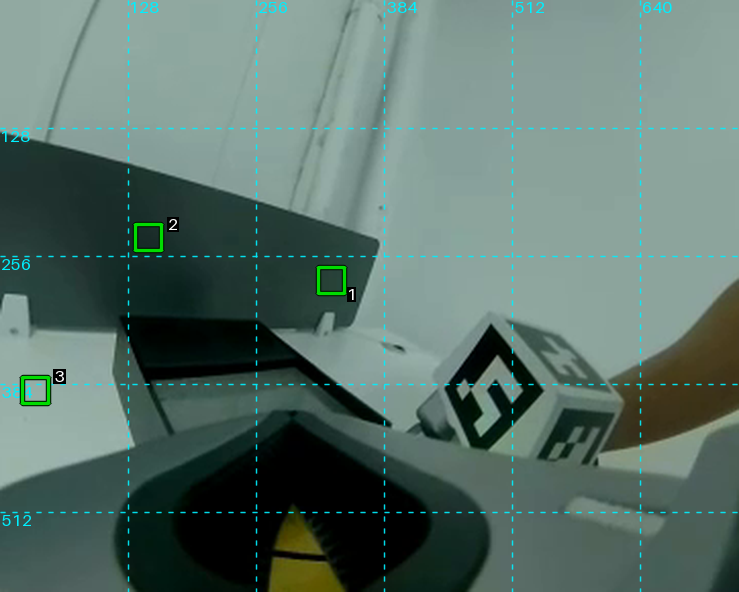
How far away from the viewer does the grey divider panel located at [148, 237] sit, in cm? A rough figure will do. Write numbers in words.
Thirty-four centimetres

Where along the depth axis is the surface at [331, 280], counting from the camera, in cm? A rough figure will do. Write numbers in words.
Sixty-eight centimetres

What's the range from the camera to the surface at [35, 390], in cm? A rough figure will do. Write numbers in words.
Nineteen centimetres

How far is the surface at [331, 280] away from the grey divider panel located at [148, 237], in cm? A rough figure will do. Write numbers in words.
Forty centimetres

